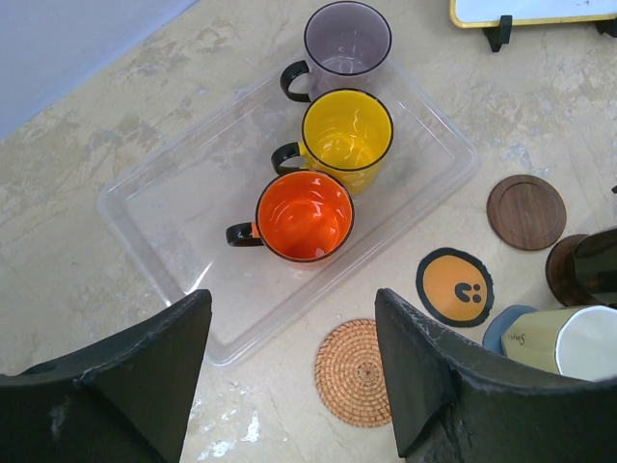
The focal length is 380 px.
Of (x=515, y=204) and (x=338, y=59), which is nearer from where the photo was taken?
(x=515, y=204)

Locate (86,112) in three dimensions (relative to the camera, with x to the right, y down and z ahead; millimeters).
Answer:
(-280, -151, 457)

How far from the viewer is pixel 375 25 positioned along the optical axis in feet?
1.29

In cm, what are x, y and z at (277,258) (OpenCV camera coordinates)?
(-4.0, 2.7, 42.1)

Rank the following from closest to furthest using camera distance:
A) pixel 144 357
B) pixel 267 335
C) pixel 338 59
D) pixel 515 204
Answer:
pixel 144 357 → pixel 267 335 → pixel 515 204 → pixel 338 59

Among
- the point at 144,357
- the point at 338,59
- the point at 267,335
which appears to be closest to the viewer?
the point at 144,357

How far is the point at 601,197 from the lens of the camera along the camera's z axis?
17.17 inches

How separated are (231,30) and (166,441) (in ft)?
1.65

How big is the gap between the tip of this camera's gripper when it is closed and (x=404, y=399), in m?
0.06

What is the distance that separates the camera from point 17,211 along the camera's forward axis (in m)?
0.43

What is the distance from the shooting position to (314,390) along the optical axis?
0.39m

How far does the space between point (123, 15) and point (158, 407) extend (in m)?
0.51

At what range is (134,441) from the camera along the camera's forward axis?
0.08 metres

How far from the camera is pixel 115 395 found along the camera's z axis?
0.07m

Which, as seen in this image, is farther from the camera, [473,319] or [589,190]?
[589,190]

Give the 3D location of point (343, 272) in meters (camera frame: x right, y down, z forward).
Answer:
(0.033, 0.041, 0.411)

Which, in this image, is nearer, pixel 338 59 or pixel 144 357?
pixel 144 357

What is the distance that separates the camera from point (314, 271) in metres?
0.42

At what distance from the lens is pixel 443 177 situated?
0.44 m

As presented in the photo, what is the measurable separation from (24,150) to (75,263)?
15.8cm

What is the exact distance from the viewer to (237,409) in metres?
0.39

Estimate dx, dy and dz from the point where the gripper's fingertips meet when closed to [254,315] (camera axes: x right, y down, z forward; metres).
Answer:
(-0.056, 0.063, 0.258)

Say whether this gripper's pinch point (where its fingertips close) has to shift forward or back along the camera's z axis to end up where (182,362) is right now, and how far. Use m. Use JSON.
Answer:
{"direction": "back", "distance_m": 0.036}

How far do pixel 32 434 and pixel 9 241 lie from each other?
1.576 feet

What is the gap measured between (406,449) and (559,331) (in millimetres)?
255

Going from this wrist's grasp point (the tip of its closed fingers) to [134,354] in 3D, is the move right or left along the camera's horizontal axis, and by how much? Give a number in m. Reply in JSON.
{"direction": "left", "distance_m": 0.032}

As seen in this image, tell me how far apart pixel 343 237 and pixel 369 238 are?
9.1cm
